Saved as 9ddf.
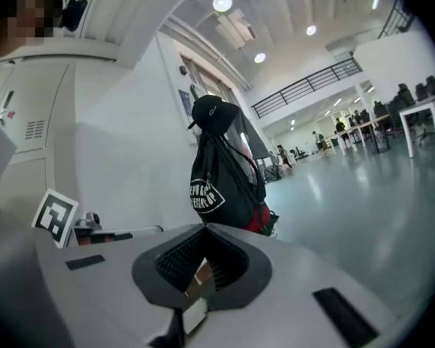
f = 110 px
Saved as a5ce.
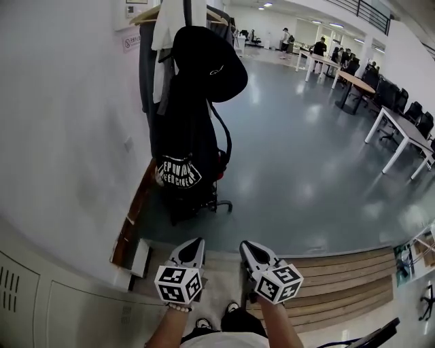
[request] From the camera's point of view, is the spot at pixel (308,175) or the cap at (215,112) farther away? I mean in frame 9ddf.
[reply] the spot at pixel (308,175)
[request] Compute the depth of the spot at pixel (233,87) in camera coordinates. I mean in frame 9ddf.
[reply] around 456.8 cm
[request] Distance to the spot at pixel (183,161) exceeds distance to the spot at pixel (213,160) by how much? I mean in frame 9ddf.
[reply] around 63.7 cm
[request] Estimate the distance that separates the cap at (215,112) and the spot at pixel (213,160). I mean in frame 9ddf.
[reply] around 21.7 cm
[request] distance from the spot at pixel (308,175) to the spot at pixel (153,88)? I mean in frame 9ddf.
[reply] around 434.4 cm
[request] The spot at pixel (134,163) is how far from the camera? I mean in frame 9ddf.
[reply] around 71.1 cm
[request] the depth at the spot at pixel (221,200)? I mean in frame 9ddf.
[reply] around 39.5 cm
